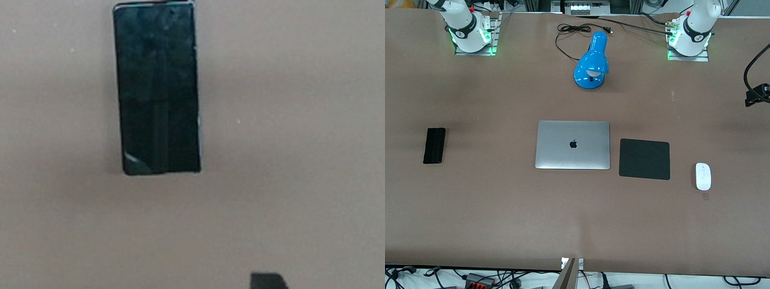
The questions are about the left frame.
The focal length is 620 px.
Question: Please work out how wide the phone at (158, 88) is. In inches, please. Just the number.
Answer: 2.8

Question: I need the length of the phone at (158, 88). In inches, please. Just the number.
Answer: 6.1

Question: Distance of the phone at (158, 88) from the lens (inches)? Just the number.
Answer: 21.9

